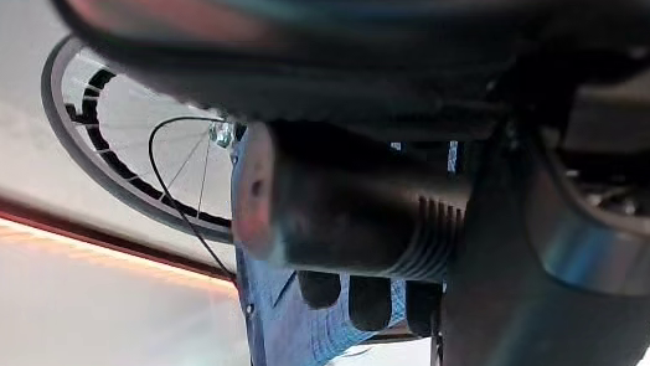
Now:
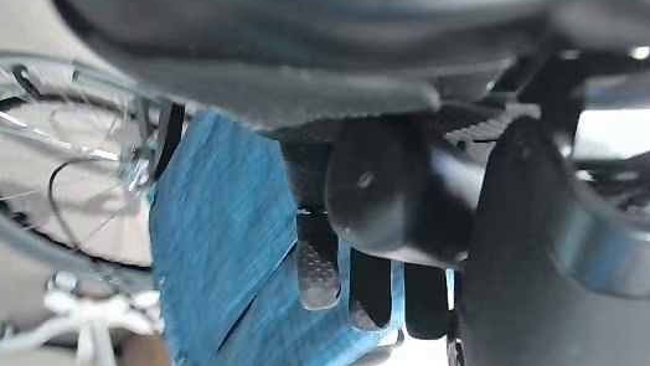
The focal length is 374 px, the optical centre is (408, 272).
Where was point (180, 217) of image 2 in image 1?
hidden
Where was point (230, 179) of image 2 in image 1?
hidden
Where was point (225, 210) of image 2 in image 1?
hidden
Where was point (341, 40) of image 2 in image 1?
on the gripper
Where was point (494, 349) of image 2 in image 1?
on the gripper
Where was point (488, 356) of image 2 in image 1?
on the gripper
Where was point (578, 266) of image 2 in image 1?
on the gripper
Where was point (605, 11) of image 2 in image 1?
on the gripper
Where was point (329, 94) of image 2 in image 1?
on the gripper
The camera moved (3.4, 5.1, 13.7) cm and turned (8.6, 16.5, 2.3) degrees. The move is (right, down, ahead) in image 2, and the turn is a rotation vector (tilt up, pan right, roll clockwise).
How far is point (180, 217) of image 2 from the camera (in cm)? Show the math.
Same point in image 1: hidden, so can't triangulate
Depth ≈ 39.2 cm
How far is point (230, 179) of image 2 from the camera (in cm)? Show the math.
Same point in image 1: hidden, so can't triangulate
Depth ≈ 32.5 cm
